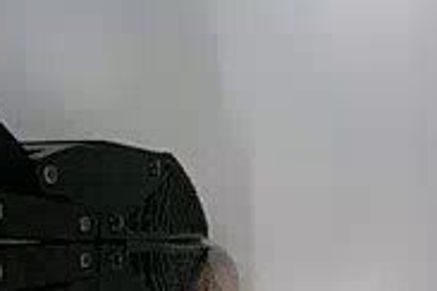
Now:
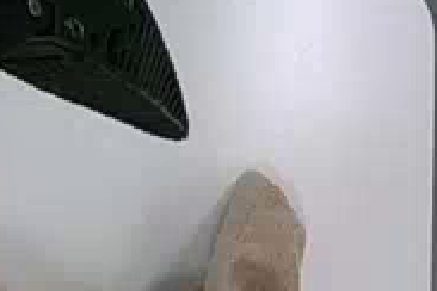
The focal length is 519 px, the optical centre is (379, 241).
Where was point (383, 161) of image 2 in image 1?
out of view
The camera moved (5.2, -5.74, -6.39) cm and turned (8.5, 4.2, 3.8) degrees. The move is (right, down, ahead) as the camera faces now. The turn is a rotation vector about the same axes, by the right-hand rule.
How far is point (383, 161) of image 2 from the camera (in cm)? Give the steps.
Match in image 1: out of view, so can't triangulate
Depth by eye ≈ 43.9 cm
